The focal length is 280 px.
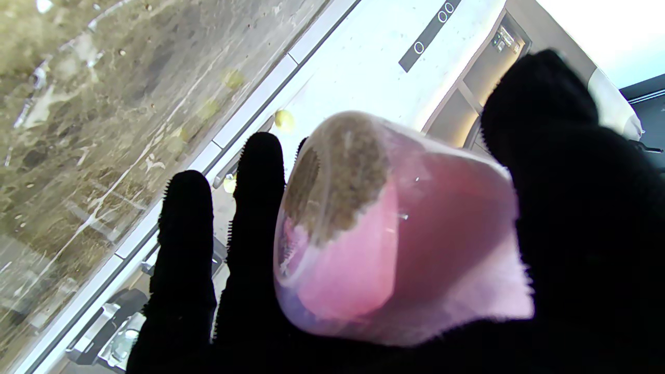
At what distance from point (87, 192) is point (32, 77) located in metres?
0.129

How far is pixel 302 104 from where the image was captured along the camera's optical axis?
1.953 ft

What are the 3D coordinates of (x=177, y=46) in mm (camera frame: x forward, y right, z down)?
(176, -91, -87)

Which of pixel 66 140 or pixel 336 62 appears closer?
pixel 66 140

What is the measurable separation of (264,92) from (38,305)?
1.427 ft

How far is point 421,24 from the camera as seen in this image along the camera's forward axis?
0.717 m

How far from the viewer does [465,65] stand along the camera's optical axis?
30.62 inches

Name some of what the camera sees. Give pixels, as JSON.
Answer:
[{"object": "cup", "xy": [395, 234]}]

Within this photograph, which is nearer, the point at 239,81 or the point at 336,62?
the point at 239,81

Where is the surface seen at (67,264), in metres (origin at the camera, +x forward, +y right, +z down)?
(0.265, -0.242, 0.074)

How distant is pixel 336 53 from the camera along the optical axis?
62.5 centimetres

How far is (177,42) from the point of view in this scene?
0.570 feet

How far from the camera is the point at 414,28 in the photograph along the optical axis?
71.0cm

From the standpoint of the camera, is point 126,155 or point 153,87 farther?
point 126,155

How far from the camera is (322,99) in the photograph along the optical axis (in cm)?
61.2

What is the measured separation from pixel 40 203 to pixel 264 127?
423mm

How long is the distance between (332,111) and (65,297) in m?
0.527

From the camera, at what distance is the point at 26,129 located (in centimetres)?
11.4
